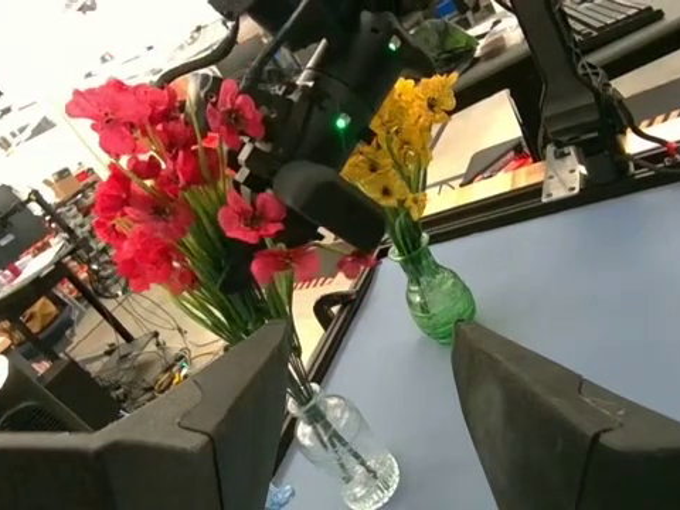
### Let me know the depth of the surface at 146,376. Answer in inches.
123.7 in

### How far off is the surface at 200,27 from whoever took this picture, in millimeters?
4934 mm

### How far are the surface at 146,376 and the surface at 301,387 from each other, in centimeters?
314.2 cm

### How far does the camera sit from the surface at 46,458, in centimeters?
3.4 cm

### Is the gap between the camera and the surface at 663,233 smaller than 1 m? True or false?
true

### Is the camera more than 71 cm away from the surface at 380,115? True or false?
false

